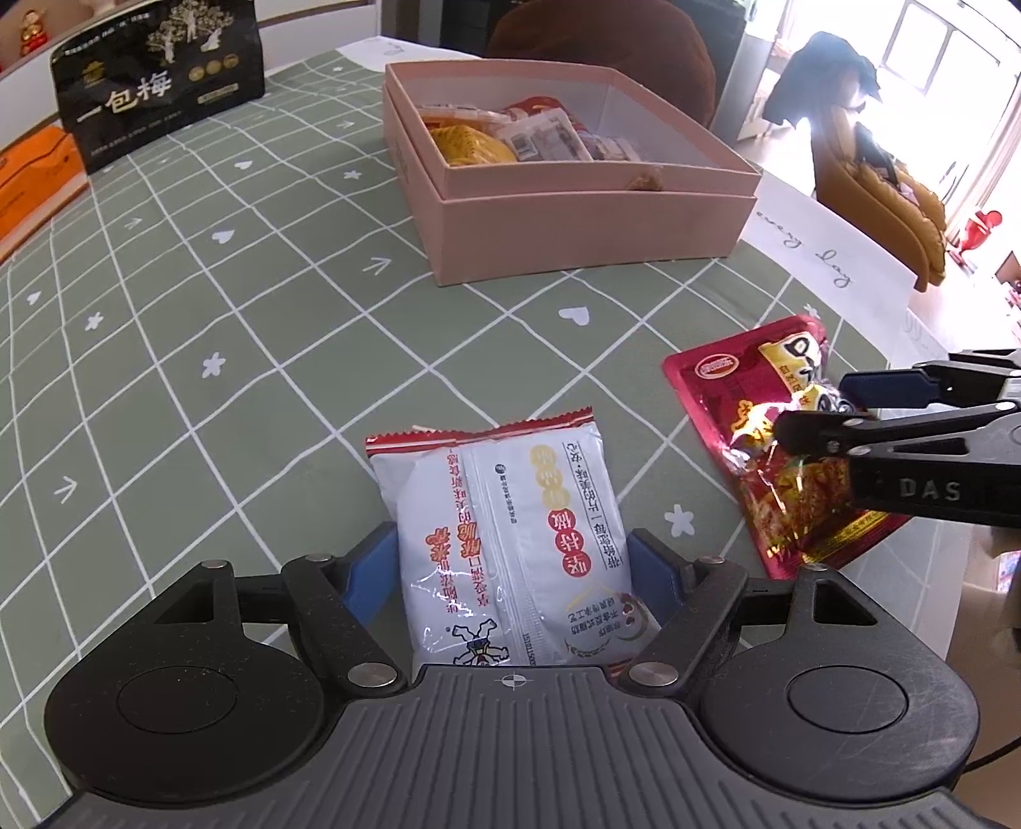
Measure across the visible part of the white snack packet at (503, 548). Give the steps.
Actual span ≈ 6.9 cm
Edge pixels: (400, 571), (621, 522)
Span in the image = √((621 − 400)² + (571 − 522)²) = 226 px
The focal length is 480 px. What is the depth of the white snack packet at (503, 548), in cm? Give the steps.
Depth = focal length × actual span / span in the image = 480 × 6.9 / 226 = 14.7 cm
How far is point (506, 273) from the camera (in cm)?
24.1
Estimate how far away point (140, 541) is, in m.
0.144
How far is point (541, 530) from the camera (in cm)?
14.0
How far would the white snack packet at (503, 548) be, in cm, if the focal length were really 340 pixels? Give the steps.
Depth = focal length × actual span / span in the image = 340 × 6.9 / 226 = 10.4 cm
